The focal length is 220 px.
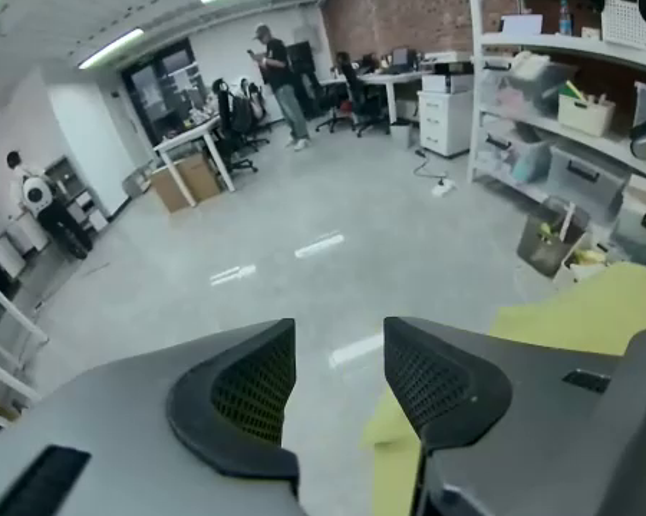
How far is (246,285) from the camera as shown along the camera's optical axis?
4.050ft

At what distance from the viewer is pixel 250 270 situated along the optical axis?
1313 millimetres

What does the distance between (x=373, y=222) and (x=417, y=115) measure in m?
2.13

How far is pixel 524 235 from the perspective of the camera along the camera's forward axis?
804 mm

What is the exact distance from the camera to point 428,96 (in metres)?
1.43

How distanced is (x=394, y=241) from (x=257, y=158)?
2.51 m

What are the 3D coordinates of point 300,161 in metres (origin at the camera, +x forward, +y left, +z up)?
(2.367, 0.273, 1.127)

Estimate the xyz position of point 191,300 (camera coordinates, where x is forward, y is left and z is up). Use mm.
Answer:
(1246, 795, -280)

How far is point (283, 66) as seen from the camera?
6.454ft

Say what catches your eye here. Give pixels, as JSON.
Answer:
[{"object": "cloth", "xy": [394, 480]}]

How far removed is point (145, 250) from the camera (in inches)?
70.87

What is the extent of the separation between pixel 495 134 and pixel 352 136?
2047 mm

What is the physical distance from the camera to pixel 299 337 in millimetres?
956

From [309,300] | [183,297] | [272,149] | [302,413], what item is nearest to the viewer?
[302,413]

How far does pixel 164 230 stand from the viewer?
1984mm

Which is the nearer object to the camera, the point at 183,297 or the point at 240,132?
the point at 183,297

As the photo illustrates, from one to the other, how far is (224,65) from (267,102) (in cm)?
127.2

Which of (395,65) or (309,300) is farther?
(395,65)
